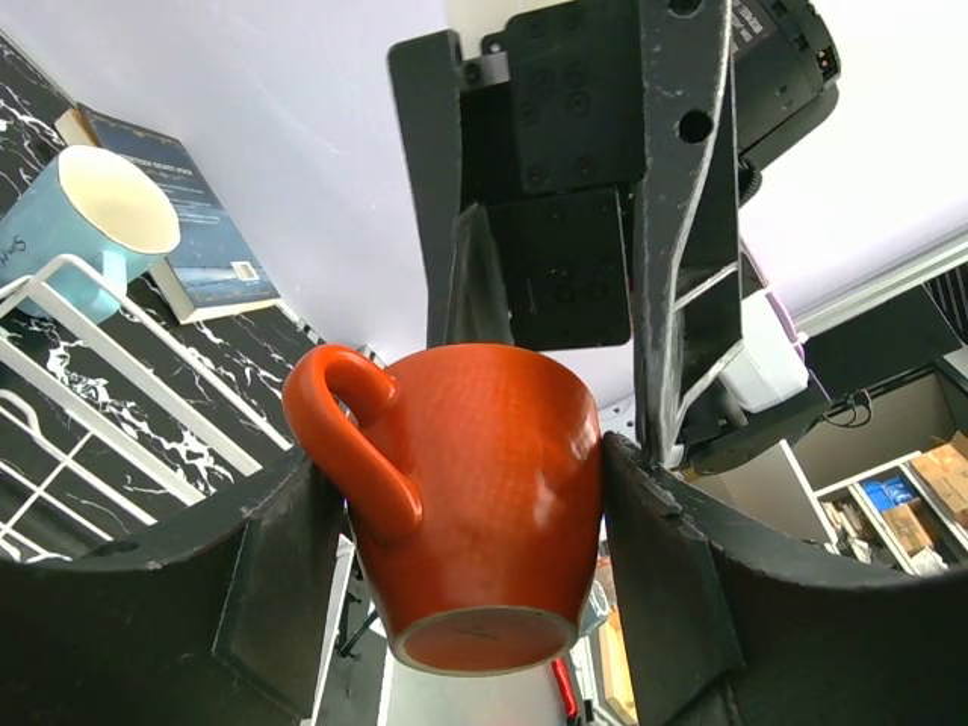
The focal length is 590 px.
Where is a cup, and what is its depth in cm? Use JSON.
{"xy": [469, 468], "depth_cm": 11.2}
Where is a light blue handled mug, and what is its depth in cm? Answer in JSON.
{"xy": [93, 204], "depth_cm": 37.7}
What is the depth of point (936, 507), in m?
3.458
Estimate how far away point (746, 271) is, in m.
0.295
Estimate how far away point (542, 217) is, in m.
0.178
